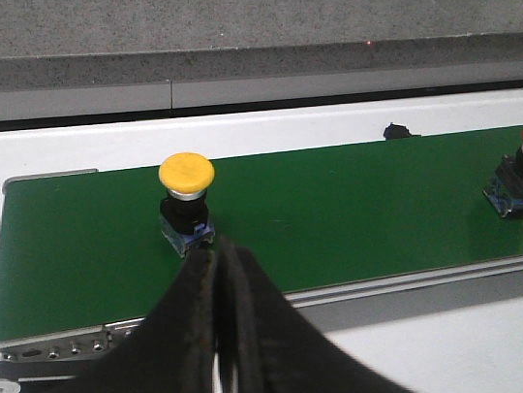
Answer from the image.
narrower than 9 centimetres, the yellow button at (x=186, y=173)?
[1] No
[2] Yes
2
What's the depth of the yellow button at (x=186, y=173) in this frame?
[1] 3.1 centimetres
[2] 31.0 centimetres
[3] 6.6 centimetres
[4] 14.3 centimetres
2
